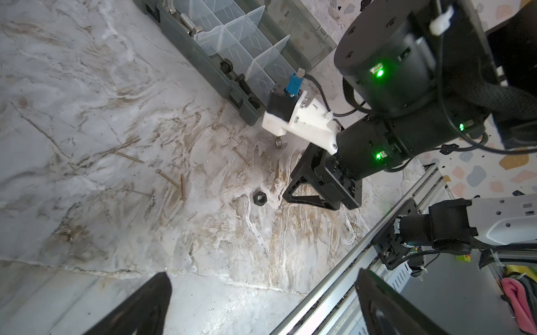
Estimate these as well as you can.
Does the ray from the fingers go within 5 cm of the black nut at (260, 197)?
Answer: no
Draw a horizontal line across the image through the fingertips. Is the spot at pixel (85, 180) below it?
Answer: no
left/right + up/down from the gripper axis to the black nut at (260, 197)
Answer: left 0.6 cm, down 9.2 cm
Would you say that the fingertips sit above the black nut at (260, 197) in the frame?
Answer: no
